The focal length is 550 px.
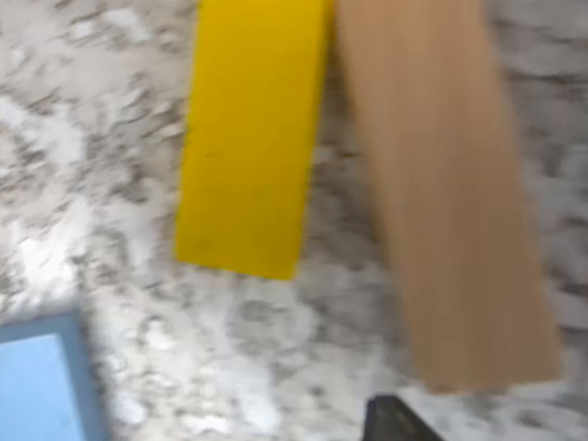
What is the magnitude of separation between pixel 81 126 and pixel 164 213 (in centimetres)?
3.3

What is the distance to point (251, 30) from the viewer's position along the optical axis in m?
0.130

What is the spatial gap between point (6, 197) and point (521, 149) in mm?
134

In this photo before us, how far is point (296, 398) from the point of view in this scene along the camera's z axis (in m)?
0.162

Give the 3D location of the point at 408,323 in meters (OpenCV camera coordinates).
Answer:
(0.023, 0.021, 0.145)

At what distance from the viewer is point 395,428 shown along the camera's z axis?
0.347ft

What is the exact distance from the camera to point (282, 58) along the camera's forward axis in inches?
5.21

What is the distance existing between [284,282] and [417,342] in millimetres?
33

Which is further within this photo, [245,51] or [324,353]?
[324,353]

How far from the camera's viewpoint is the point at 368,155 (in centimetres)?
13.8

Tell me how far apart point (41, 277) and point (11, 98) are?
50 millimetres

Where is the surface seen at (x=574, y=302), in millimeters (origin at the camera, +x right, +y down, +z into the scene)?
(62, 16, 161)

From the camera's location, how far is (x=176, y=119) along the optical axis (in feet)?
0.482

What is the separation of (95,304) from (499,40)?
122 millimetres

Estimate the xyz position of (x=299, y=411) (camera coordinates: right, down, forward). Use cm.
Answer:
(-0.1, 4.6, 16.3)

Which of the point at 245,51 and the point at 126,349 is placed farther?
the point at 126,349

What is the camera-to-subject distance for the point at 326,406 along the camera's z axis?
163mm

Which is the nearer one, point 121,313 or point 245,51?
point 245,51

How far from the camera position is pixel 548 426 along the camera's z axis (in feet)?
0.544

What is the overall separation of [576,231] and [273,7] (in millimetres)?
87

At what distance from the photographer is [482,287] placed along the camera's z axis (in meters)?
0.144
